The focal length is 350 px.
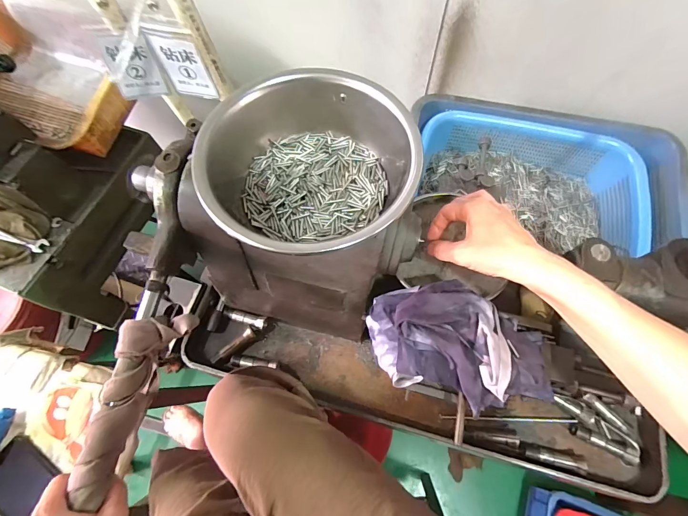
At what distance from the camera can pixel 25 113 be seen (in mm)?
688

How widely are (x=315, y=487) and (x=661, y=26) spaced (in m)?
0.753

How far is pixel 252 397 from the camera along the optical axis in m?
0.405

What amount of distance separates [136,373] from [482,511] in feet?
3.683

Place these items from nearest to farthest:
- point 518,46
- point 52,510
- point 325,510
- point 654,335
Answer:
point 654,335 < point 52,510 < point 325,510 < point 518,46

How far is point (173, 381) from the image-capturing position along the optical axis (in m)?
1.182

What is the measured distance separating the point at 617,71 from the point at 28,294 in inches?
40.73

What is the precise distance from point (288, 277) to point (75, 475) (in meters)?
0.258

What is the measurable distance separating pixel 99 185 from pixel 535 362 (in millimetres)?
804

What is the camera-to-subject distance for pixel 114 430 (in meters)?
0.318

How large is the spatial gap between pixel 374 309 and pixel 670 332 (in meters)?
0.236

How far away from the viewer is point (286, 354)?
1.844 feet

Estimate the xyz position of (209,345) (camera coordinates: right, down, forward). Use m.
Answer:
(-0.219, 0.142, 0.573)

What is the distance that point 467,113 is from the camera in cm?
57.5

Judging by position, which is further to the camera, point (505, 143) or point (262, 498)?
point (505, 143)

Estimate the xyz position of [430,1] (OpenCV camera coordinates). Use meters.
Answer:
(0.140, -0.417, 0.574)

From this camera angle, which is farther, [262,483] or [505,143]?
[505,143]

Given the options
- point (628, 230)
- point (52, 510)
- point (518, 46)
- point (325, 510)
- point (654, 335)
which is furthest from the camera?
point (518, 46)

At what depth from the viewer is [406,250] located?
1.153ft

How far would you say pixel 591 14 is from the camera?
523 millimetres

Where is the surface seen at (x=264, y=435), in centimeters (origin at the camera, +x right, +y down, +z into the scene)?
(-8.6, 19.2, 38.2)

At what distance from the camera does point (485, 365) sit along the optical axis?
315mm

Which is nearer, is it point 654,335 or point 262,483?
point 654,335
